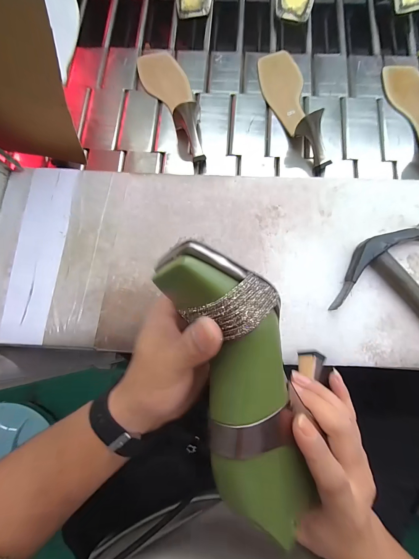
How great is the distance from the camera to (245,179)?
0.38 metres

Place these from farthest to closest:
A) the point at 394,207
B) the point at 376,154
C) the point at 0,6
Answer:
the point at 376,154 > the point at 394,207 > the point at 0,6

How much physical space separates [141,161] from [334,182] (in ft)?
1.00

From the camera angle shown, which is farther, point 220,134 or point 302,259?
point 220,134

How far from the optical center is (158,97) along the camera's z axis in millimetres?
477

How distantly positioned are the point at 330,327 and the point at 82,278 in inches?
12.57

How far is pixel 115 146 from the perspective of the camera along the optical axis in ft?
1.50

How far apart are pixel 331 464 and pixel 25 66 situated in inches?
18.23

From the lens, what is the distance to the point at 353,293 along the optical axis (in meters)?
0.34

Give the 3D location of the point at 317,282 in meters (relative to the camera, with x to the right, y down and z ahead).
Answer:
(0.139, 0.004, 0.345)

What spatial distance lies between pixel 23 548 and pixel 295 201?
0.47 metres

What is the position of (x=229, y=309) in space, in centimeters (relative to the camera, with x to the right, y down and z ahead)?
(1.3, 1.9, 17.2)

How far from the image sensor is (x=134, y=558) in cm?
25.6

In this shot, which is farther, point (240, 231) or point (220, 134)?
point (220, 134)

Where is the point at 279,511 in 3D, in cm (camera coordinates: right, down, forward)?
(4.9, 16.2, 18.8)

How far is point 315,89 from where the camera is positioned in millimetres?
478

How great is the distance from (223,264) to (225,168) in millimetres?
325

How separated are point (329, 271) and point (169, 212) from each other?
0.744 ft

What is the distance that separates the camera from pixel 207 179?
14.65 inches

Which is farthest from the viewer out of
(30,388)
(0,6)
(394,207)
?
(30,388)

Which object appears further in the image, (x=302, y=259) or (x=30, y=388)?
(x=30, y=388)

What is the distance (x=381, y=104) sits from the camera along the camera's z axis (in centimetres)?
46.7

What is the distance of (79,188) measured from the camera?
37.7cm
